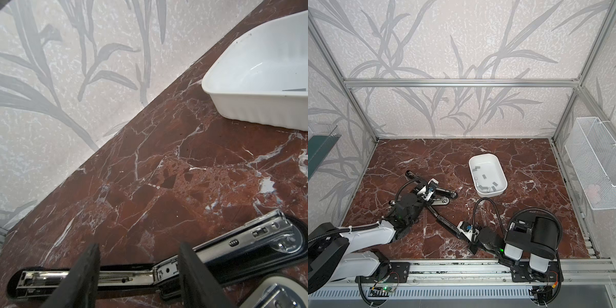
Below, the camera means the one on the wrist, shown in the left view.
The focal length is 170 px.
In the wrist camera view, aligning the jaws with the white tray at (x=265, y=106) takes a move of 16.1cm right and 4.0cm up.
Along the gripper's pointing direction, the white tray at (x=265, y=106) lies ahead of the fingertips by 15.2cm.
